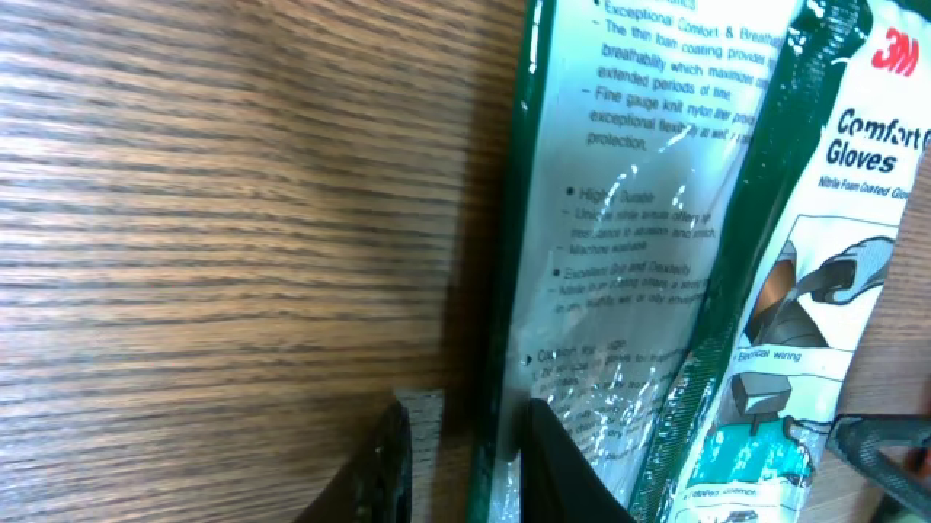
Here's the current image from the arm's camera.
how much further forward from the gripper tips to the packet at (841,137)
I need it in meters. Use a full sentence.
The fingertips would draw level with the packet at (841,137) after a forward move of 0.045 m.
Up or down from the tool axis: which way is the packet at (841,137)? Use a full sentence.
In the tool frame, the vertical direction toward the packet at (841,137) is up.
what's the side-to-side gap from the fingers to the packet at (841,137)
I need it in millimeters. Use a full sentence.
Measured left/right from the fingertips, the packet at (841,137) sits 92 mm to the right.
